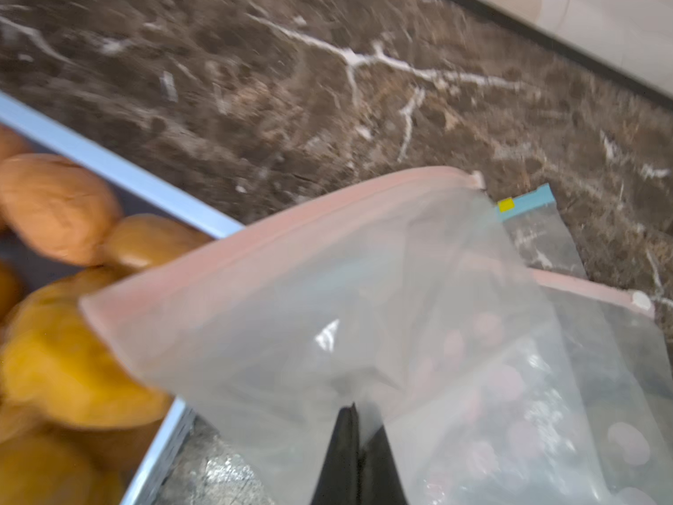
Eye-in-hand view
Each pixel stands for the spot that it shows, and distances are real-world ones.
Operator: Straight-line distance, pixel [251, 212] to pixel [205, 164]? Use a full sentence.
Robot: Between pixel [251, 212] and pixel [205, 164], the distance is 54 mm.
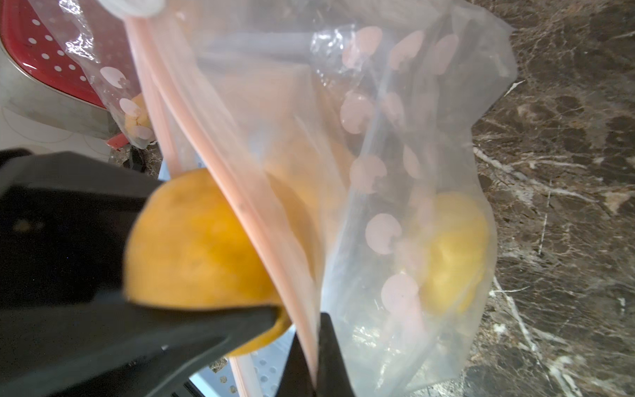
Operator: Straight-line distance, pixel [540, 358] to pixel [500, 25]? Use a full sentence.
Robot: Between pixel [540, 358] and pixel [500, 25], the distance is 272 mm.
